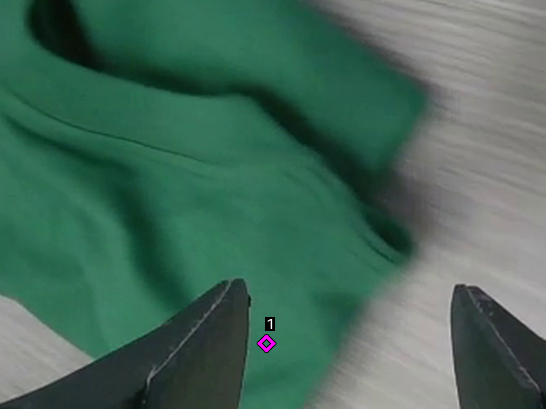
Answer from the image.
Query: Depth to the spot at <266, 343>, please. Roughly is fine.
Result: About 241 mm
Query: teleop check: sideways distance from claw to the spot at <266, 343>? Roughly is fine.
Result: Left 32 mm
